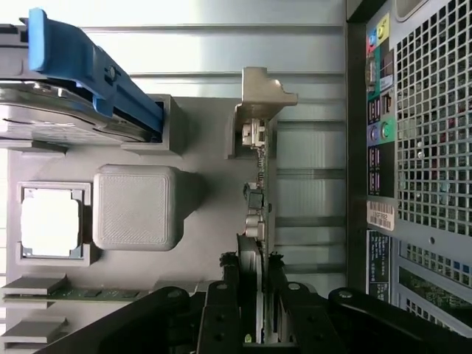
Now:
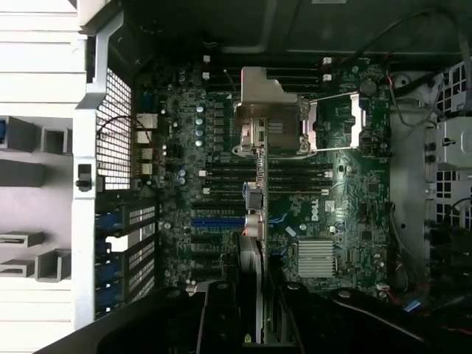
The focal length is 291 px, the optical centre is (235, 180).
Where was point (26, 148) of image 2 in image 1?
[179, 149]
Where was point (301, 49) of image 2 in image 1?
out of view
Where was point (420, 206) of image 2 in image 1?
out of view
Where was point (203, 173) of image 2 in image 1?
out of view
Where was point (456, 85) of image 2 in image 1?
out of view
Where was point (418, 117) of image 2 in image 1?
out of view
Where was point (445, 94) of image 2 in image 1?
out of view
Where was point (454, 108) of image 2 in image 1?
out of view
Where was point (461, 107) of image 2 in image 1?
out of view
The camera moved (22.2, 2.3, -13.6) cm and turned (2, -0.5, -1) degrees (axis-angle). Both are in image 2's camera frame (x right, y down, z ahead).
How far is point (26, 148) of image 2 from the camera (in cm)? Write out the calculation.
Match in image 1: (179, 149)
Lens distortion: small
With the camera's turn undone = (179, 149) rotated by (-2, 0.5, 1) degrees = (182, 158)
Disparity in x = 182 - 26 = 156 px
Pixels from centre = 182 - 235 = -53 px
Depth = (focal length × move right - pixels from centre × move ahead) / disparity = (291 × 22.2 - (-53) × (-13.6)) / 156 = (6460.2 - 720.8) / 156 = 5739.4 / 156 = 36.8 cm
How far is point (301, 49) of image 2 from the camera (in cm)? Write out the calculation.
Match in image 1: out of view, so can't triangulate
Estimated depth ≈ 34.9 cm
